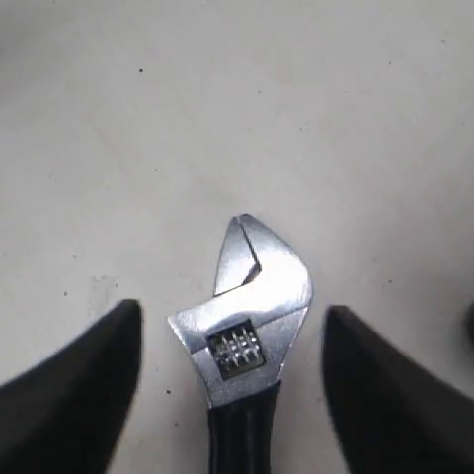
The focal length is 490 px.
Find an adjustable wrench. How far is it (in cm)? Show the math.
Pixel: (247, 327)
Endpoints: (210, 432), (261, 222)
Span in the image = √((261 − 210)² + (432 − 222)²) = 216 px
Actual span ≈ 7.4 cm
Distance = focal length × actual span ÷ span in the image = 490 × 7.4 ÷ 216 = 16.8 cm
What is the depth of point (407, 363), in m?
0.089
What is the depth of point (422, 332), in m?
0.170
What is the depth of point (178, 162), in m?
0.192
